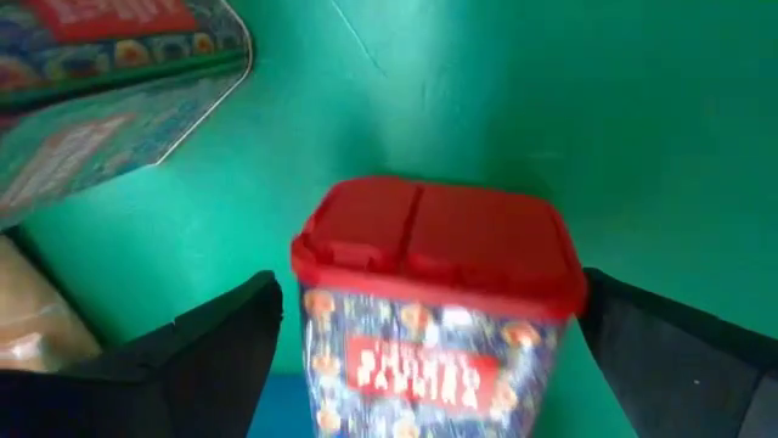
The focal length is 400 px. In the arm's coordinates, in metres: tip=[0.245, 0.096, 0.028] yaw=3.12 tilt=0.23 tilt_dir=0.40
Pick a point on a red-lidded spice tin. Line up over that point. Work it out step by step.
Red-lidded spice tin: at (437, 305)
Going straight down, the gripper lands at: (428, 292)
Error right in the picture ≈ 0.005 m
Error up in the picture ≈ 0.015 m (measured parallel to the ground, though from here the point appears below the landing spot)
Picture right, in the arm's axes = (cos(yaw), sin(yaw)) = (cos(3.12), sin(3.12)) = (-1.000, 0.022)
Picture up, in the arm's axes = (-sin(yaw), cos(yaw)) = (-0.022, -1.000)
Move = error right · picture right + error up · picture up = 0.005 · (-1.000, 0.022) + 0.015 · (-0.022, -1.000) = (-0.005, -0.015) m
Target = tip + move = (0.245, 0.096) + (-0.005, -0.015) = (0.240, 0.081) m
Distance to move = √((-0.005)² + (-0.015)²) = 0.016 m
Lined up to begin with (within 0.02 m)? 0.016 < 0.02, so yes
